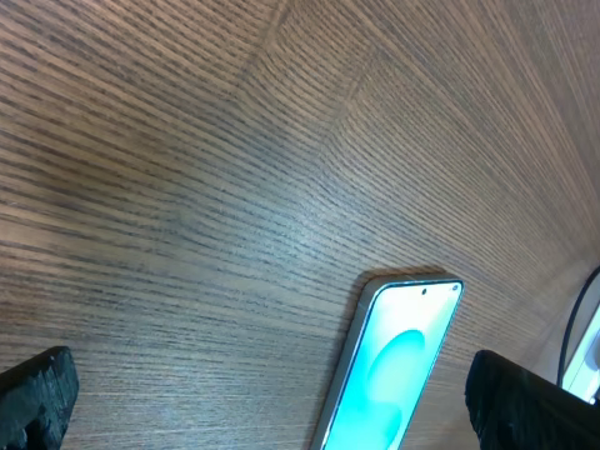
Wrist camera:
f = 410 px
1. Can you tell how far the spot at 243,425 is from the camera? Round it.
16 cm
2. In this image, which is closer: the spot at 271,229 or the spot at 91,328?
the spot at 91,328
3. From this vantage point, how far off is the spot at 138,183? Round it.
10 cm
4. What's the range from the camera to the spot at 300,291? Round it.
15 cm
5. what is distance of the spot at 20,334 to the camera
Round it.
10 cm
